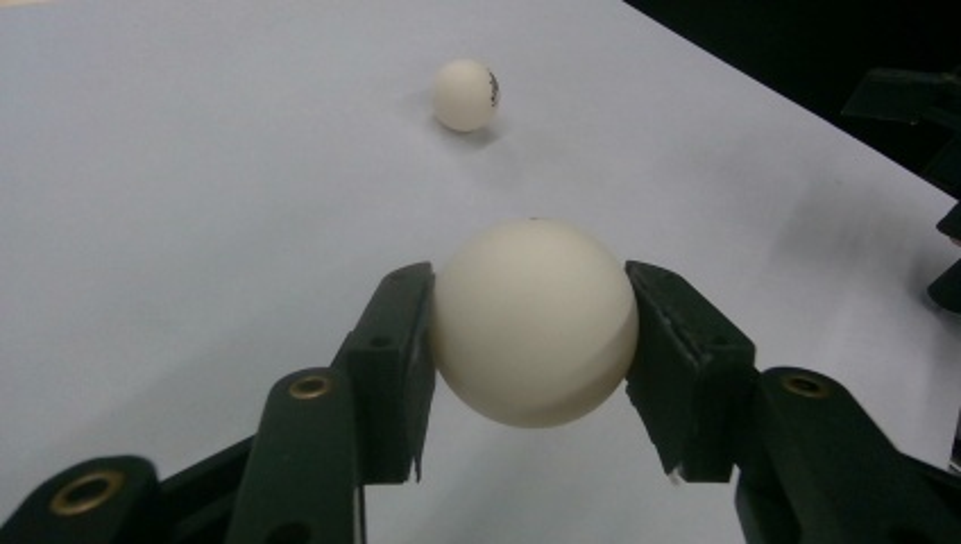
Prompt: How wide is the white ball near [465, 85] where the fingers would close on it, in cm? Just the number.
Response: 3.5

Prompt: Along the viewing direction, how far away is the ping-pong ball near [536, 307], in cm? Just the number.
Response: 6.9

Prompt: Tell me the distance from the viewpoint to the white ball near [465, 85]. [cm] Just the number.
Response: 26.8

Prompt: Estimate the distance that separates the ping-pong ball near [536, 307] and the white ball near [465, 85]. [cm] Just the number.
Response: 22.7

